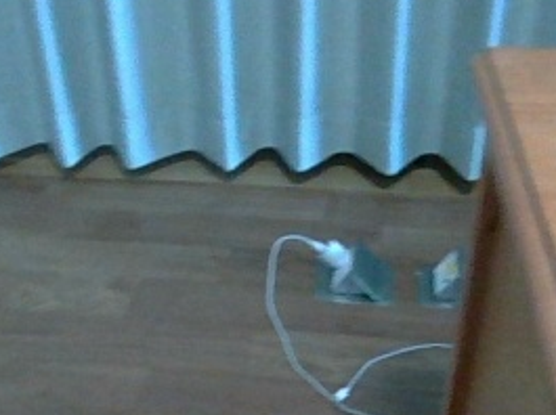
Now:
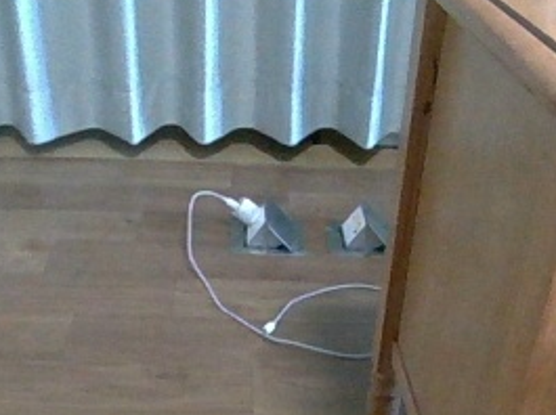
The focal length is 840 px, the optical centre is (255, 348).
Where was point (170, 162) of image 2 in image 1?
[266, 188]
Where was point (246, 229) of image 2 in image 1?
[331, 274]
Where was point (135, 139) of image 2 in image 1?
[229, 166]
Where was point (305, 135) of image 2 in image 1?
[406, 163]
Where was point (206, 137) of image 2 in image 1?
[302, 164]
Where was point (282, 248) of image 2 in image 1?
[366, 297]
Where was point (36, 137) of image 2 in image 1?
[133, 161]
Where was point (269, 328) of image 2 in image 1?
[341, 394]
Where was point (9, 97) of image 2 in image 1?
[108, 120]
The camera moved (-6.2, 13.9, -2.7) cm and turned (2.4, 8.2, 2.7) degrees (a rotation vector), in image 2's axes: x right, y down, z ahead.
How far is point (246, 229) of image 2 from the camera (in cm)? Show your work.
Same point in image 1: (331, 274)
Lens distortion: small
Corrected for the turn = (331, 274) rotated by (-2.4, -8.2, -2.7) degrees = (208, 309)
Disparity in y = 309 - 229 = 80 px
Pixels from centre = 309 - 348 = -39 px
Depth = (focal length * move down - pixels from centre * move ahead) / disparity = (840 * 13.9 - (-39) * (-2.7)) / 80 = (11676 - 105.3) / 80 = 11570.7 / 80 = 144.6 cm
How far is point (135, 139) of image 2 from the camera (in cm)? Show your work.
Same point in image 1: (229, 166)
Lens distortion: small
Corrected for the turn = (229, 166) rotated by (-2.4, -8.2, -2.7) degrees = (100, 204)
Disparity in y = 204 - 139 = 65 px
Pixels from centre = 204 - 348 = -144 px
Depth = (focal length * move down - pixels from centre * move ahead) / disparity = (840 * 13.9 - (-144) * (-2.7)) / 65 = (11676 - 388.8) / 65 = 11287.2 / 65 = 173.6 cm
